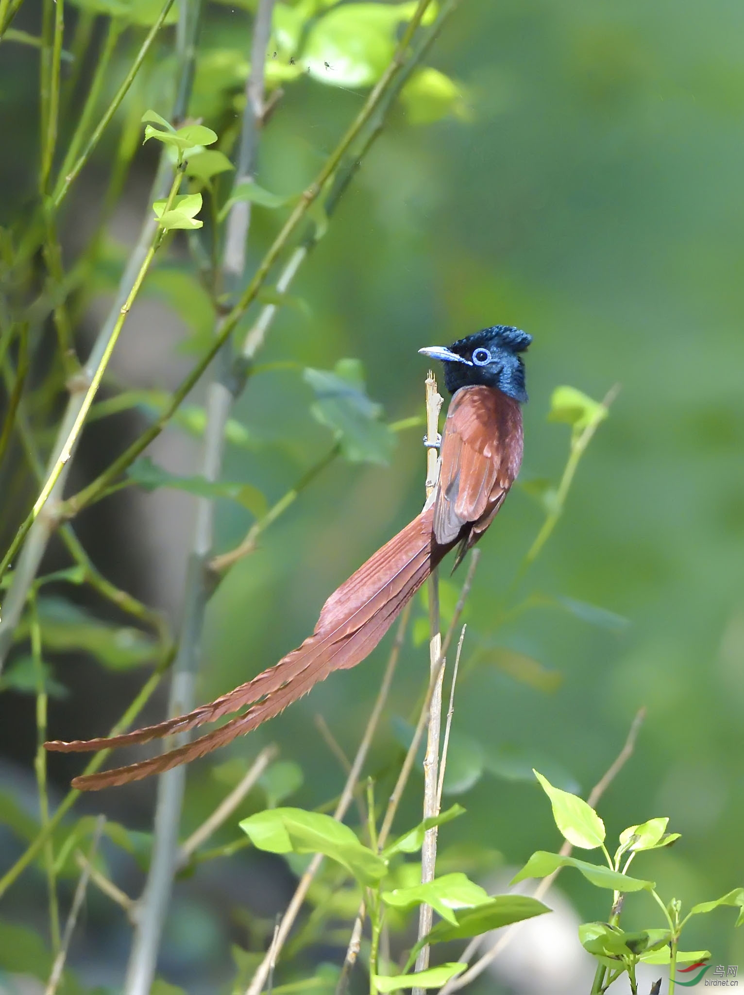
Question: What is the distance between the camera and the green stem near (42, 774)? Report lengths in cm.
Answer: ~88.3cm.

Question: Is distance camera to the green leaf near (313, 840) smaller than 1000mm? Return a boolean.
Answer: True

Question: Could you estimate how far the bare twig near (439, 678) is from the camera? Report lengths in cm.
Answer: ~67.3cm.

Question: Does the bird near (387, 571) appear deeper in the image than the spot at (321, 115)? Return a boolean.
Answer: False

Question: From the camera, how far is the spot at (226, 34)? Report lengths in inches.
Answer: ~36.6in.

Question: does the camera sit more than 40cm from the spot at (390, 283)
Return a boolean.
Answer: True

